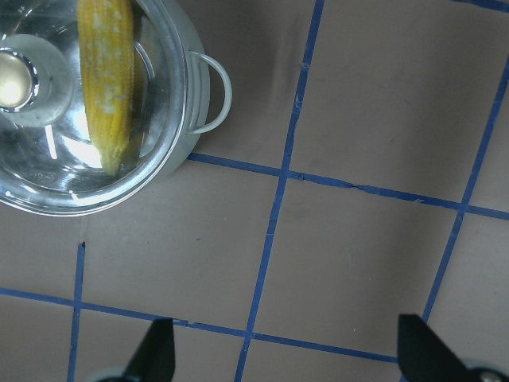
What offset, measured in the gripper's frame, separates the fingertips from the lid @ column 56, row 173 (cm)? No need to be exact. 21 cm left, 5 cm up and 21 cm forward.
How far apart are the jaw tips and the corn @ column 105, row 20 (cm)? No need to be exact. About 32 cm.
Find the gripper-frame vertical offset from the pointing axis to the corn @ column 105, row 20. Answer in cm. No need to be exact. 19 cm up.
